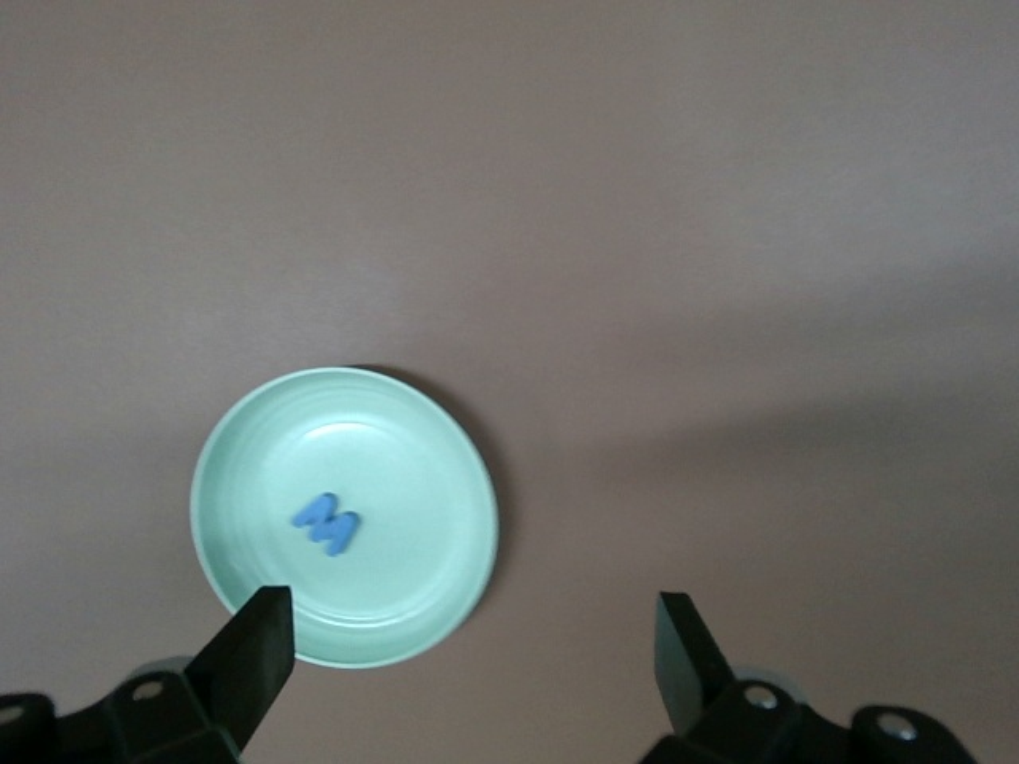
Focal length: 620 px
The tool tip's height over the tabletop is 10 in.
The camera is 16 in above the tabletop.
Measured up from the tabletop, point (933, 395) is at 0 in.
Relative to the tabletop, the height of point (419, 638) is 1 in.
